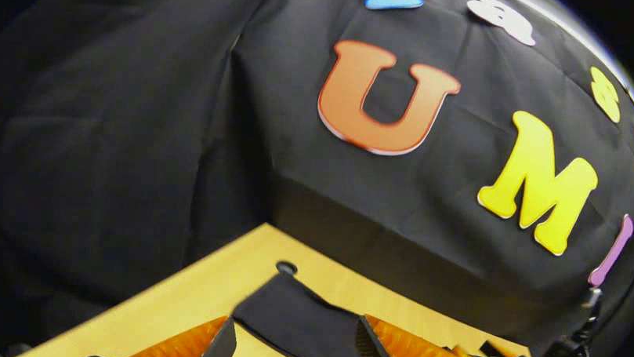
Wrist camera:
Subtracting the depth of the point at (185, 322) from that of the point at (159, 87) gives 21.9 cm.
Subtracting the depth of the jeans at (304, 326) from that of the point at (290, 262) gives 20.3 cm.
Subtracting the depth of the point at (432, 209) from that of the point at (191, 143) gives 10.7 cm.
